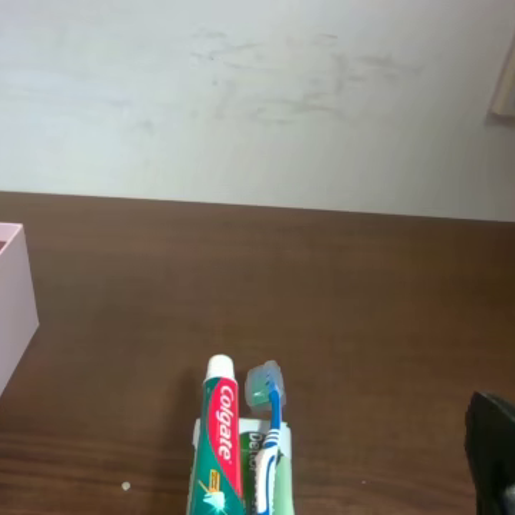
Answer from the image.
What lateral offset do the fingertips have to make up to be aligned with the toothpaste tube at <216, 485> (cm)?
right by 0.4 cm
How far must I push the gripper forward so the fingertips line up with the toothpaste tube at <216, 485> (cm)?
about 8.1 cm
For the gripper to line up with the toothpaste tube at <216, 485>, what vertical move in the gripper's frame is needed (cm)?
down by 11.7 cm
